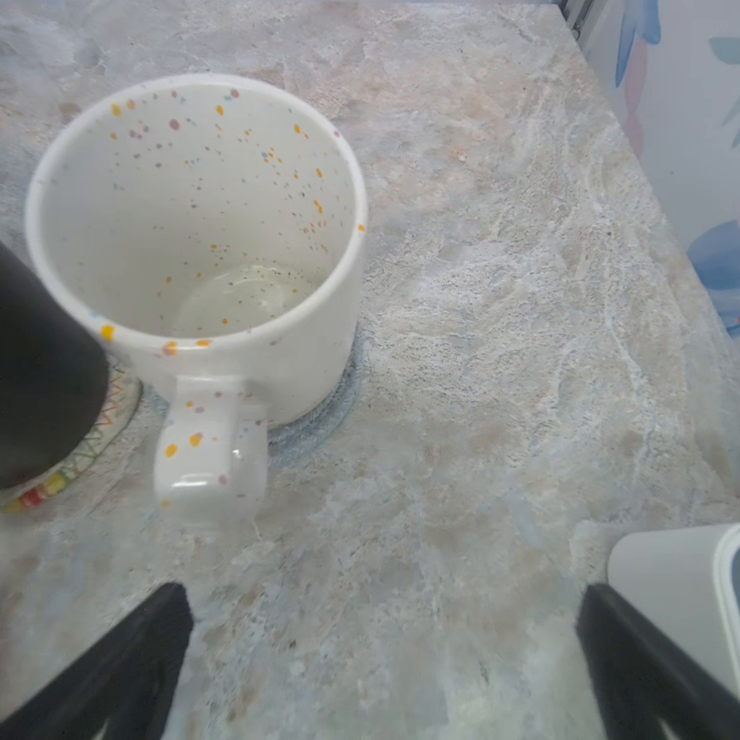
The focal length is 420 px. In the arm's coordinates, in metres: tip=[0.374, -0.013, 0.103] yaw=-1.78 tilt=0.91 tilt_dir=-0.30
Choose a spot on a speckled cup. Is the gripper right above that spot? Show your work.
Speckled cup: pixel (201, 243)
Where the gripper would land: (366, 594)
Offset right in the picture ≈ -0.080 m
Offset up in the picture ≈ 0.131 m
Picture right, in the arm's axes = (cos(yaw), sin(yaw)) = (cos(-1.78), sin(-1.78)) = (-0.208, -0.978)
Picture up, in the arm's axes = (-sin(yaw), cos(yaw)) = (0.978, -0.208)
Move = offset right * picture right + offset up * picture up = -0.080 * (-0.208, -0.978) + 0.131 * (0.978, -0.208) = (0.145, 0.051) m
New position = tip + move = (0.374, -0.013) + (0.145, 0.051) = (0.519, 0.038) m
Length of the move = sqrt(0.145^2 + 0.051^2) = 0.154 m
Lined up (within 0.02 m)? 0.154 >= 0.02, so no
